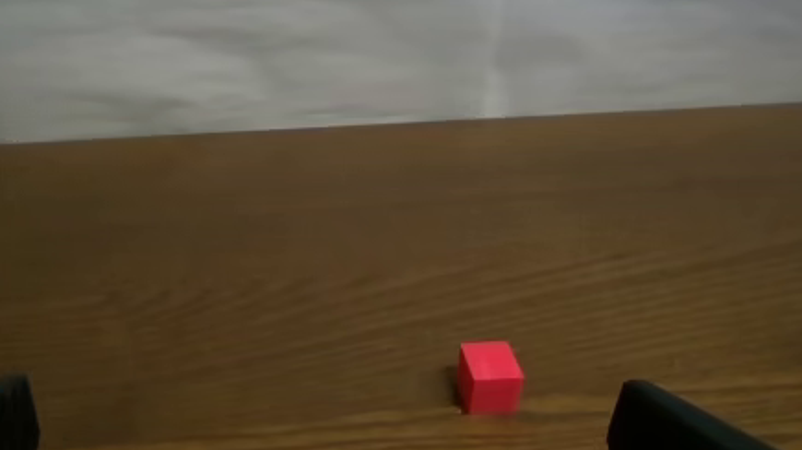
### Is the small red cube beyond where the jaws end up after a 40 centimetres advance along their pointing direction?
no

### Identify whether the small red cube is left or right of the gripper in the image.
right

